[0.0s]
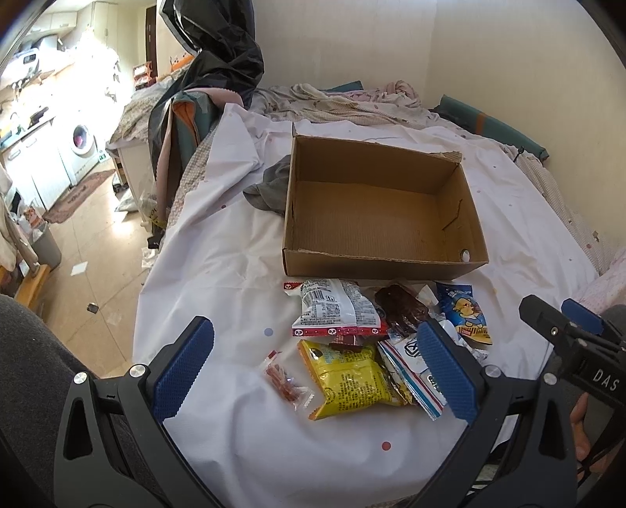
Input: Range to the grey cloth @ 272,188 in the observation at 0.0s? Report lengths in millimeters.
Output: 426 millimetres.
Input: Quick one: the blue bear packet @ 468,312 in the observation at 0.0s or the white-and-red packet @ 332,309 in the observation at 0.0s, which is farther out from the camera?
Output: The blue bear packet.
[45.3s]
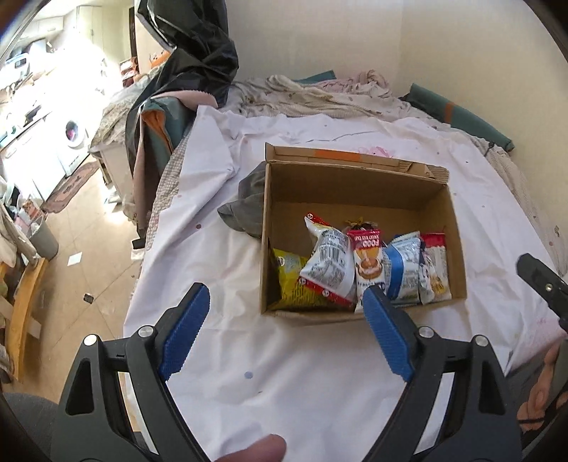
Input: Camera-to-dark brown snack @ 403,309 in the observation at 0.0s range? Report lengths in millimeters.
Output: 262 millimetres.
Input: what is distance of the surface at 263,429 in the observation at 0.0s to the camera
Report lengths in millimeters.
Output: 176 millimetres.
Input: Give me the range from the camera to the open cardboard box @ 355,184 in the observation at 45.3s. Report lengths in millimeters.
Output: 301 millimetres.
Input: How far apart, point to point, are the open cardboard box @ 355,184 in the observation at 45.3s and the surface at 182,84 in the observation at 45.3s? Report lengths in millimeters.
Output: 567 millimetres.
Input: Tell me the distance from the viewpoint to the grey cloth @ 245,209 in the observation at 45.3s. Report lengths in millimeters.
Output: 369 millimetres.
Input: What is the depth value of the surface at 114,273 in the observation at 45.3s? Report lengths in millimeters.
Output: 808 millimetres.
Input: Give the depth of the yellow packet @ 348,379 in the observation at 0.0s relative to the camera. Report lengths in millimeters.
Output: 193 millimetres.
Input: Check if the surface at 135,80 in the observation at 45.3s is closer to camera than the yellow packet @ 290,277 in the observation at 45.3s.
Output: No.
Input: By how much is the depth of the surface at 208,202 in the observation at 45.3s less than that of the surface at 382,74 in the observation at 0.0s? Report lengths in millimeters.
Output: 1000 millimetres.
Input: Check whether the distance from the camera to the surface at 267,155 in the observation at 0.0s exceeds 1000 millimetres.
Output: No.
